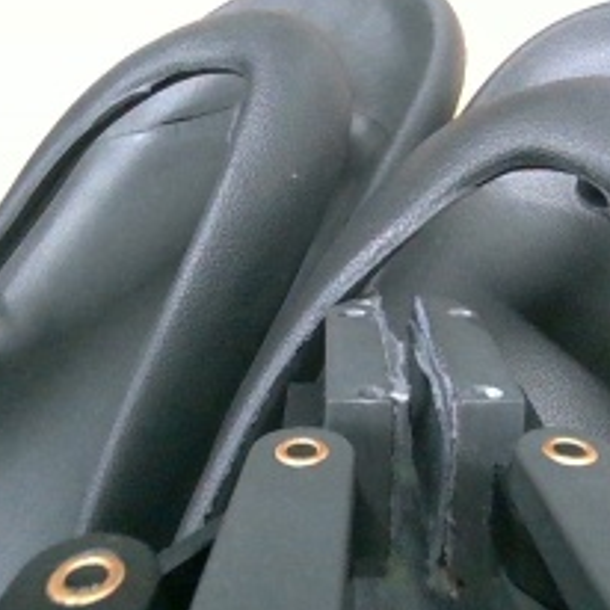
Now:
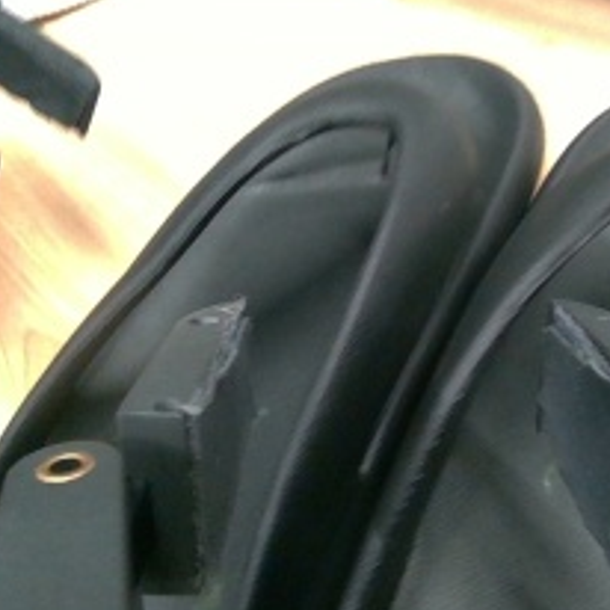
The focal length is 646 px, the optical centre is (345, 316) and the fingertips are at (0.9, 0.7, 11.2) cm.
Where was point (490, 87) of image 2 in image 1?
[406, 8]
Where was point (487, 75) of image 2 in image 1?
out of view
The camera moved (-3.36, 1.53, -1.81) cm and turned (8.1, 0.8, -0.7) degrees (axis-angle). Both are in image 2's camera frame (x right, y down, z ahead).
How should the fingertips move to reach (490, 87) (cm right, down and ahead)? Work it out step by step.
In image 1: (406, 8)
Lens distortion: small
Corrected for the turn = (406, 8) rotated by (-8.1, -0.8, 0.7) degrees = (397, 115)
Parallax in x = 397 - 490 = -93 px
Pixels from centre = 397 - 345 = 52 px
Depth = (focal length × move right - pixels from centre × move ahead) / parallax = (646 × (-3.36) - 52 × (-1.81)) / (-93) = (-2170.56 - (-94.12)) / (-93) = -2076.44 / (-93) = 22.3 cm
Right of the camera = (x - centre x) × depth / focal length = (490 - 345) × 22.3 / 646 = 5.0 cm
Down from the camera = (y - centre y) × depth / focal length = (87 - 316) × 22.3 / 646 = -7.9 cm
From the fingertips = (right, down, depth) - fingertips = (5.0, -7.9, 22.3) - (0.9, 0.7, 11.2) = (4.1, -8.6, 11.1) cm
Between the fingers? no
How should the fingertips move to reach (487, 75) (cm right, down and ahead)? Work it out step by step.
In image 1: out of view, so can't triangulate
Depth by eye ≈ 22.8 cm
Right of the camera = (x - centre x) × depth / focal length = (487 - 345) × 22.8 / 646 = 5.0 cm
Down from the camera = (y - centre y) × depth / focal length = (75 - 316) × 22.8 / 646 = -8.5 cm
From the fingertips = (right, down, depth) - fingertips = (5.0, -8.5, 22.8) - (0.9, 0.7, 11.2) = (4.1, -9.2, 11.6) cm
Between the fingers? no
